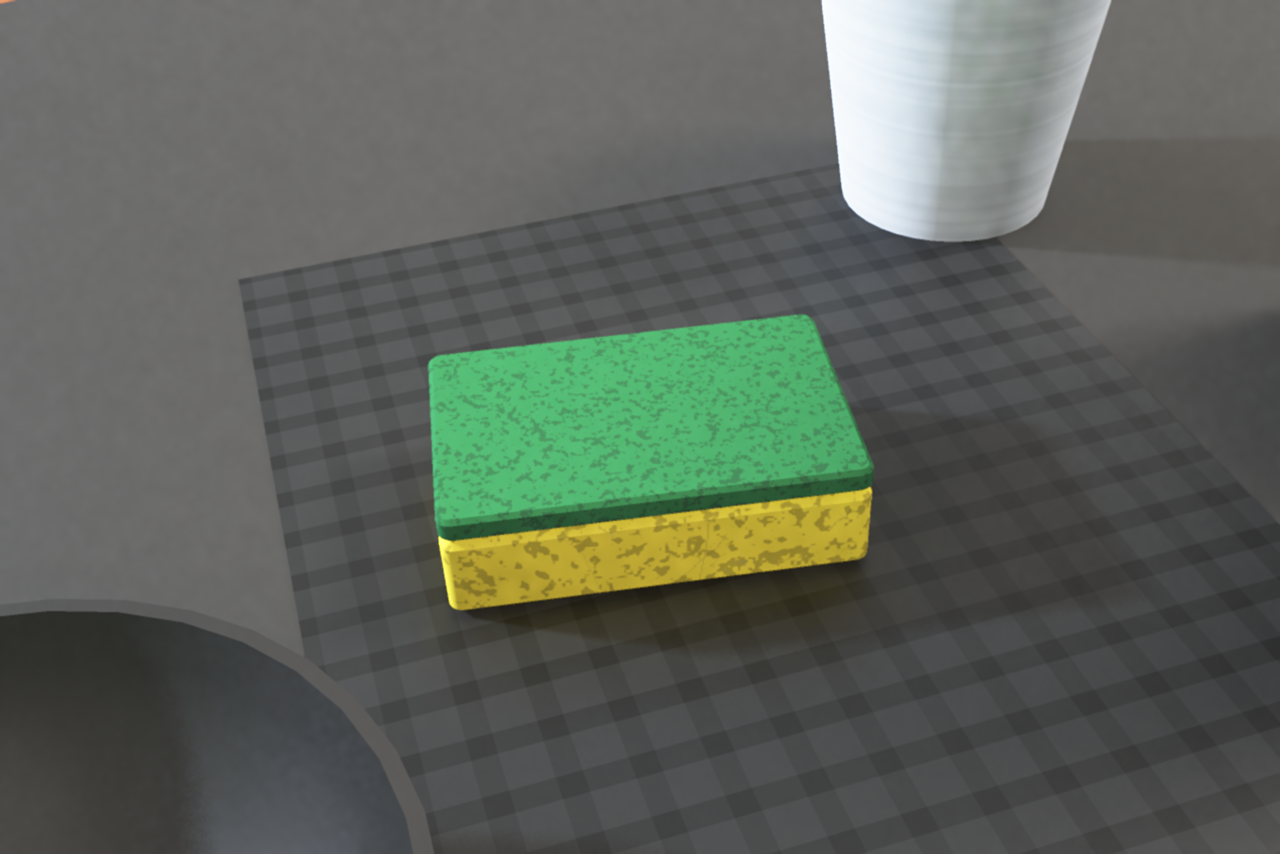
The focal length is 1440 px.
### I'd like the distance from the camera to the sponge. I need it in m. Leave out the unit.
0.307

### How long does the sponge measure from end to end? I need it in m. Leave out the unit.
0.092

